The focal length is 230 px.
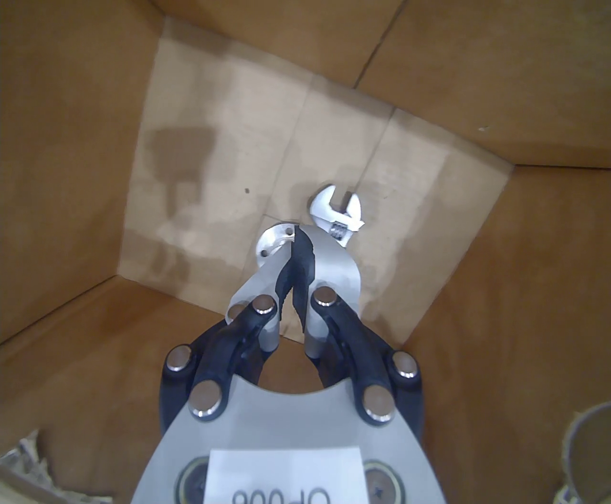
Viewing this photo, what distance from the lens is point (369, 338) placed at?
0.249ft

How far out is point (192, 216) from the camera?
7.52 inches

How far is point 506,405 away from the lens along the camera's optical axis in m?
0.115

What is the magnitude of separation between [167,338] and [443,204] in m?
0.243

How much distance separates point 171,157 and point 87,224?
77 millimetres

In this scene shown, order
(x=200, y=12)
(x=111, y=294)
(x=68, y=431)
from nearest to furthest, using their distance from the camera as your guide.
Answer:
(x=68, y=431), (x=200, y=12), (x=111, y=294)

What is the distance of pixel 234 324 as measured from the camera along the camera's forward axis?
0.078 m

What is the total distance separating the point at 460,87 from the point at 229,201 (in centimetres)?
16.3

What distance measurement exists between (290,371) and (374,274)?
0.113 metres

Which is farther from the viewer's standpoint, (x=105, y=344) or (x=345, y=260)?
(x=105, y=344)

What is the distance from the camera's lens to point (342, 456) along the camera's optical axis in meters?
0.048

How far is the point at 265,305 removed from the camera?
0.277 feet

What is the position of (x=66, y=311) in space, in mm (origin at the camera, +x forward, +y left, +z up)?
(157, 170, -48)

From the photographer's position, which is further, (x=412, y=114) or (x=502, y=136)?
(x=412, y=114)

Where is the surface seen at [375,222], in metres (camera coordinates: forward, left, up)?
(0.185, -0.062, 0.018)

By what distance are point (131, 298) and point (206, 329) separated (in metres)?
0.070

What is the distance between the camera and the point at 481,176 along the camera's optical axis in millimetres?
170

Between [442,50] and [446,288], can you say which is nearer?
[442,50]

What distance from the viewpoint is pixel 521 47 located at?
65 millimetres

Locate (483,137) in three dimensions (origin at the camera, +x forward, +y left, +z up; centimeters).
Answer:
(14.4, -12.3, 7.2)

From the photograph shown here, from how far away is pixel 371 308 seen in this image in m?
0.210

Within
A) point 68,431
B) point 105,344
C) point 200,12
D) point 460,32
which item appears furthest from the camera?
point 105,344

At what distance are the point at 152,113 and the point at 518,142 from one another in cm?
25.0
